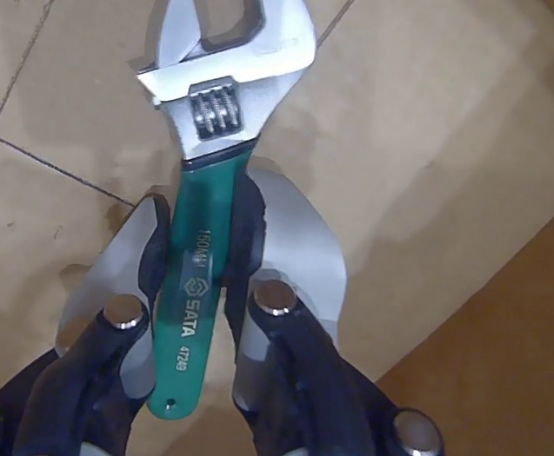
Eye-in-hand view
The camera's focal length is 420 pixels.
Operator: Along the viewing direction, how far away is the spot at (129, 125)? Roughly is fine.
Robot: approximately 11 cm
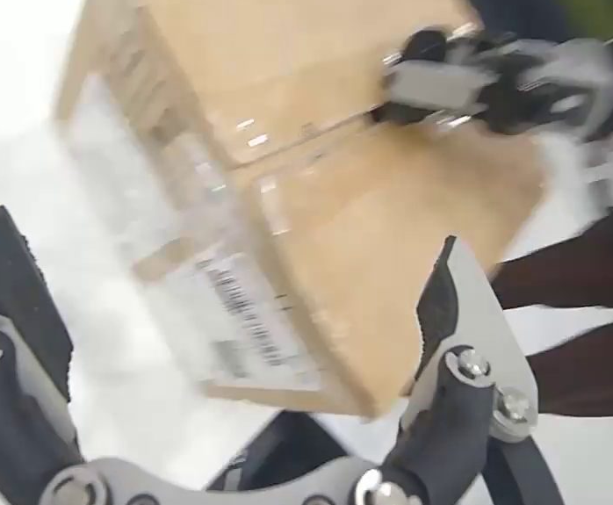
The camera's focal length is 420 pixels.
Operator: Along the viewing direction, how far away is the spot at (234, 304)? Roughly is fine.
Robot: approximately 23 cm
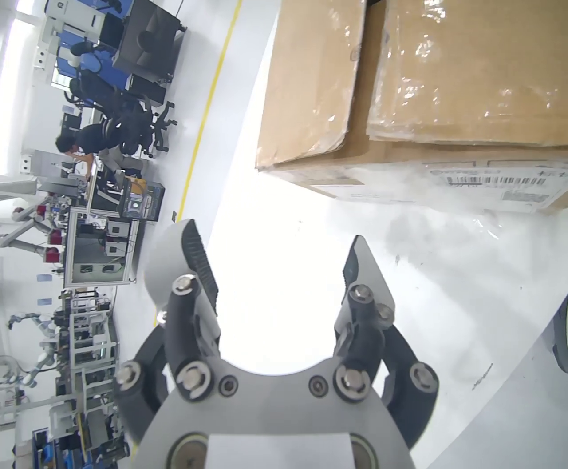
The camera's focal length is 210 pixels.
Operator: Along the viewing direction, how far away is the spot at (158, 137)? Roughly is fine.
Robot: approximately 273 cm
